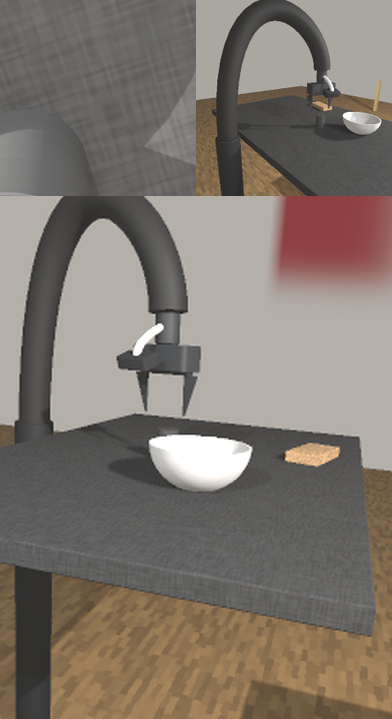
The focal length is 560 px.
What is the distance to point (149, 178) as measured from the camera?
0.629 ft

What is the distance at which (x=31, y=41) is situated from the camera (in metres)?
0.176

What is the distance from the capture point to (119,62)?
0.179 m

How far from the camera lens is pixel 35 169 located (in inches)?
5.42

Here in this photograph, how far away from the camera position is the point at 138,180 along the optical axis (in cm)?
19.2

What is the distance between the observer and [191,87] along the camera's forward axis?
7.21 inches
